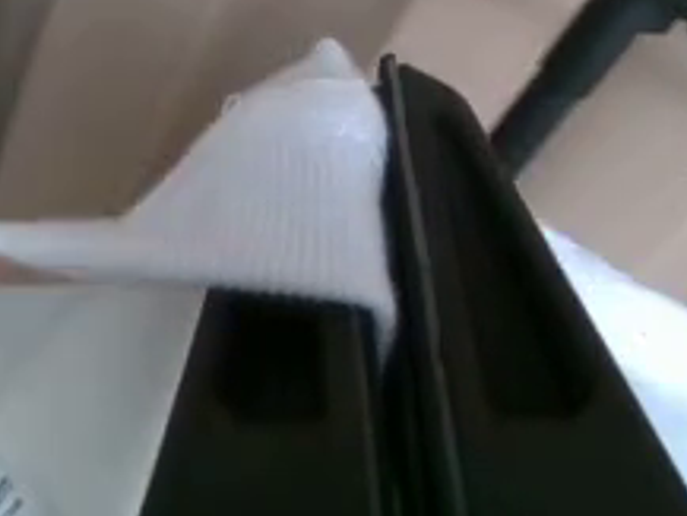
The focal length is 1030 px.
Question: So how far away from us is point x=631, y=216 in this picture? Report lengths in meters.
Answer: 0.679

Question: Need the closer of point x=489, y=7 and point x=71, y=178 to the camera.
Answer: point x=489, y=7

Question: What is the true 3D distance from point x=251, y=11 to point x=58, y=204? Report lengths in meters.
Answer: 0.245

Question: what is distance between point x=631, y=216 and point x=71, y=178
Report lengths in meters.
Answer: 0.405

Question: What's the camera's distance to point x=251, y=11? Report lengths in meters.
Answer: 0.627

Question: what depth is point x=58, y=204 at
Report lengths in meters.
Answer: 0.772

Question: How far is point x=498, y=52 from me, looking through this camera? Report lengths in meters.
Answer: 0.608

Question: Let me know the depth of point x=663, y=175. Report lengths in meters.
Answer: 0.654

